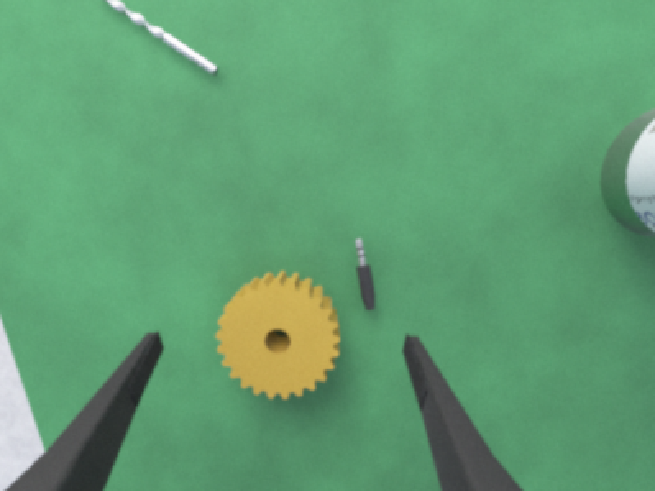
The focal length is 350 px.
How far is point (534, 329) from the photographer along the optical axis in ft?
0.61

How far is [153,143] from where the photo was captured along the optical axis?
174 millimetres

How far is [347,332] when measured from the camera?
7.32 inches

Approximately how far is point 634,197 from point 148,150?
0.23 m

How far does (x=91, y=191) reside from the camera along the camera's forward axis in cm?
17.6

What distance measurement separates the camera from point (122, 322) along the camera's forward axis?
0.18m

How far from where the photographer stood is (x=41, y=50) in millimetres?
168

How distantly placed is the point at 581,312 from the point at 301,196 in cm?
15.4

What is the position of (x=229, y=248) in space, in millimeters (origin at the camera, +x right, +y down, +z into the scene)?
(-52, 2, 180)

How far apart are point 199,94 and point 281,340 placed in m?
0.13

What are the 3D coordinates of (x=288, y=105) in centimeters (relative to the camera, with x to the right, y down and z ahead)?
(-2.0, -6.8, 17.2)

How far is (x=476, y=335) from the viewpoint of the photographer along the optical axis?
0.612ft

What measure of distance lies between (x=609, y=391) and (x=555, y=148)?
130mm

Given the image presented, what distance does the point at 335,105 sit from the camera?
17.2 centimetres
